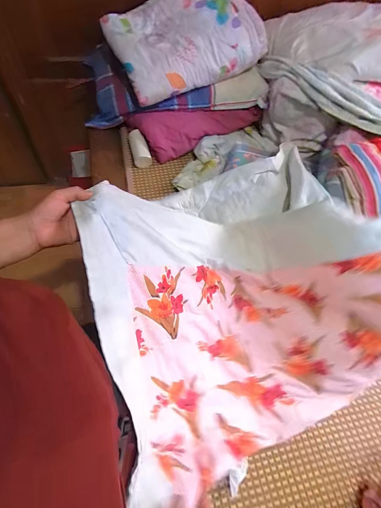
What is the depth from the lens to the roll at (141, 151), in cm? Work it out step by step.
Edges: (134, 129), (144, 168)
Physical span parallel to the image plane ≈ 13.8 cm
Apparent span = √((144 − 134)² + (168 − 129)²) = 40 px
Focal length ≈ 270 px
Depth = focal length × physical span ÷ apparent span = 270 × 13.8 ÷ 40 = 93.2 cm
